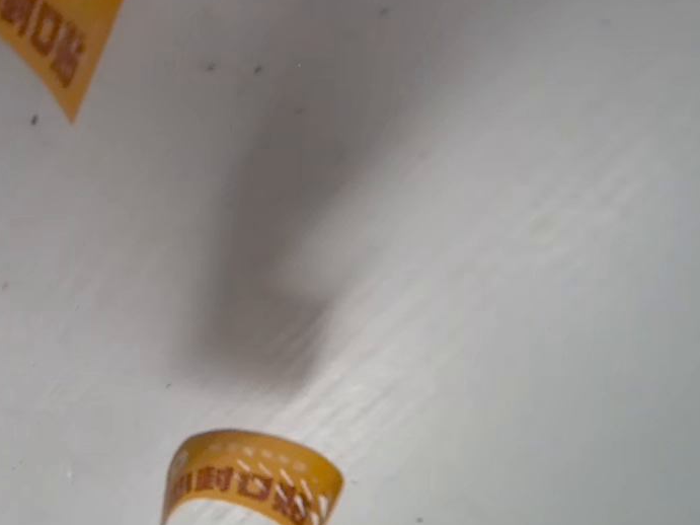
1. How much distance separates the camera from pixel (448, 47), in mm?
114 mm
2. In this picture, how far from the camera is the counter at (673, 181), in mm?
121 mm
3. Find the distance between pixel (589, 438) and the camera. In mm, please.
137 mm
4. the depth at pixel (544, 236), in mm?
124 mm
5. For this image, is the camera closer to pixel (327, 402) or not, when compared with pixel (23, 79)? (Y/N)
N
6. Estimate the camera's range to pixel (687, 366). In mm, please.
132 mm
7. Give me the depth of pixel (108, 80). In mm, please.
113 mm
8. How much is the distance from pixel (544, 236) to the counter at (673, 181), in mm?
18 mm
